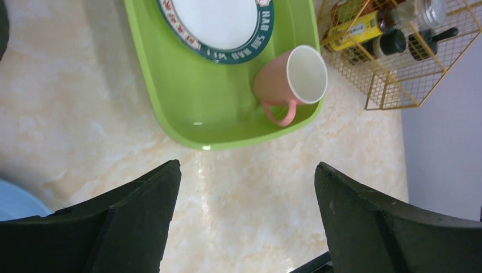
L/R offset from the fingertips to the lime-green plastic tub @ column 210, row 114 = 0.055 metres to the left
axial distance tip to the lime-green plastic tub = 0.192 metres
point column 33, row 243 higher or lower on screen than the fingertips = lower
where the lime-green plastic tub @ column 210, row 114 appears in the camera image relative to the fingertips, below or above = above
